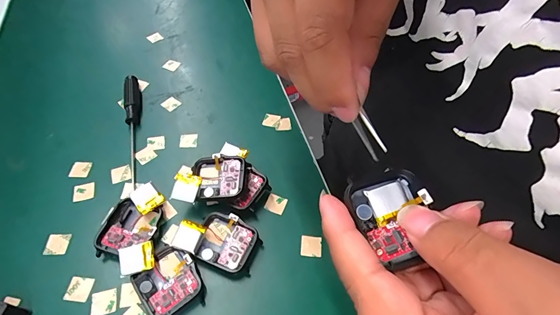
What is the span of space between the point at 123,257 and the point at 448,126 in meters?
0.231

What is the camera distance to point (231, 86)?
342mm

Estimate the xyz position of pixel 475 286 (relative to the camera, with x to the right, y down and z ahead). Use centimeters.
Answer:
(6.6, 4.4, 10.8)

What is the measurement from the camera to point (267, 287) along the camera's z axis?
0.225m

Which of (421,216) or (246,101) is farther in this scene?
(246,101)

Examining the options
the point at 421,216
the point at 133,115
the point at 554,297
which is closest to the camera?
the point at 554,297

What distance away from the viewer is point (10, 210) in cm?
25.9

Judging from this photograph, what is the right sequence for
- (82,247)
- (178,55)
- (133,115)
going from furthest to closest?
(178,55)
(133,115)
(82,247)

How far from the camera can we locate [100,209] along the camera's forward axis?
0.253 m

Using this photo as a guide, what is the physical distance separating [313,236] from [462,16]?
0.174m

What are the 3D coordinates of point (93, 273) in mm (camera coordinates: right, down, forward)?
(-130, 81, 223)

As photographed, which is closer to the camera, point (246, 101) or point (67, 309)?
point (67, 309)

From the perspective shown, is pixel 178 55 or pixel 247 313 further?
pixel 178 55

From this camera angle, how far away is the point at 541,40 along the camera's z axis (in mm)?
150

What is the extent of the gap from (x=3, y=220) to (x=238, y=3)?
367mm

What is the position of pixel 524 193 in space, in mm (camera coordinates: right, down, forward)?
(130, 19, 170)

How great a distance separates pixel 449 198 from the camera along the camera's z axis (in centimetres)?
20.1

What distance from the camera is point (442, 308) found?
0.137 metres

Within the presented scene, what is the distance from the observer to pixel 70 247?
0.233 meters

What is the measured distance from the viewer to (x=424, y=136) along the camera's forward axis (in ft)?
0.718

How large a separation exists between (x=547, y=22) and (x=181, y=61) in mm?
318

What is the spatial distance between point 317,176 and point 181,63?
203 mm
